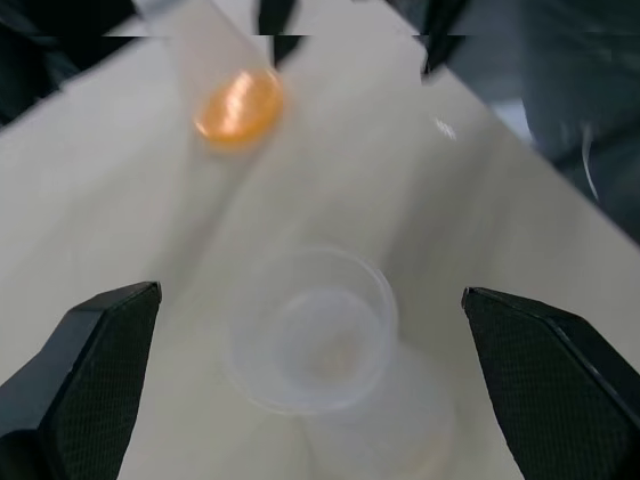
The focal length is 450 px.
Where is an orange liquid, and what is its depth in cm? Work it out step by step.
Position in the image: (243, 108)
Edges: (204, 136), (280, 84)
Size in pixels = √((280 − 204)² + (136 − 84)²) = 92 px
Real size ≈ 9.7 cm
Distance = focal length × real size ÷ size in pixels = 450 × 9.7 ÷ 92 = 47.4 cm
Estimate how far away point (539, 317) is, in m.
0.075
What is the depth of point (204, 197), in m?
0.457
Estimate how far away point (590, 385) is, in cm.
6.3
